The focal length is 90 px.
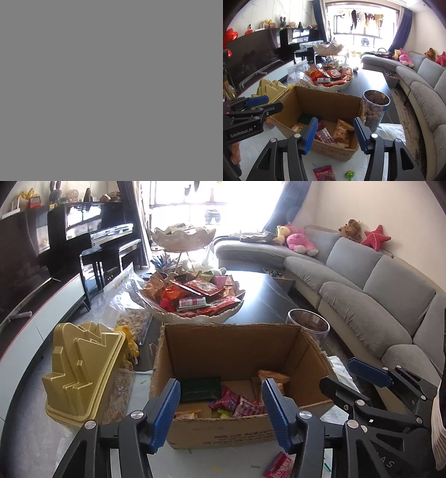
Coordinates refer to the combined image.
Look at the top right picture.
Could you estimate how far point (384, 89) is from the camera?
22.02 inches

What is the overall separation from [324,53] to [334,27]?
13.138 ft

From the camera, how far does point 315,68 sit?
495 millimetres

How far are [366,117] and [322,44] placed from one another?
40.8cm

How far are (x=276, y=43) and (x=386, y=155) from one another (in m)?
2.288

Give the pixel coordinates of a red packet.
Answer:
[325,173]

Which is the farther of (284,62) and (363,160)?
(284,62)

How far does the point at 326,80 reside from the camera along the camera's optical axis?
16.56 inches

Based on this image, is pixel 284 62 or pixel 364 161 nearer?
pixel 364 161

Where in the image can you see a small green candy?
(350,174)

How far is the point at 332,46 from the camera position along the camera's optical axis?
39.8 cm

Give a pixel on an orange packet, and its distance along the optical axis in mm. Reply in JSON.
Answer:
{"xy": [340, 132], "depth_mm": 250}

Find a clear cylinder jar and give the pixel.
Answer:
(375, 107)

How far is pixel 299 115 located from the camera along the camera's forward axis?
327mm

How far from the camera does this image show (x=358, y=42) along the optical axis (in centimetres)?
332.2

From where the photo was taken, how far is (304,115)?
1.115 feet

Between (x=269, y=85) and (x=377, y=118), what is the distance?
430mm

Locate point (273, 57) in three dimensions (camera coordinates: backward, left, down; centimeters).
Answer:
(-135.5, 135.5, -83.3)

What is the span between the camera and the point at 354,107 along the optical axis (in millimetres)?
251

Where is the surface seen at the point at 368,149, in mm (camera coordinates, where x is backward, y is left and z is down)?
(-62, -29, 48)

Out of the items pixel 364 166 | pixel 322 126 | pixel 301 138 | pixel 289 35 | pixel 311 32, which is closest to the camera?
pixel 301 138
